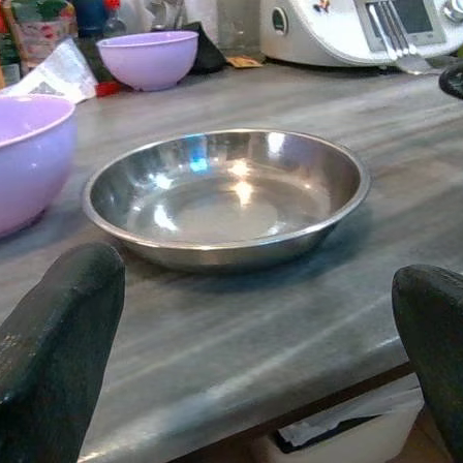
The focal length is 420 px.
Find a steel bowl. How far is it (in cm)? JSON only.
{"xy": [224, 194], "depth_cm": 27.9}
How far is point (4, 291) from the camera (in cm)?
21.5
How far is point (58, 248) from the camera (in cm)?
24.5
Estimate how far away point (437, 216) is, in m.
0.245
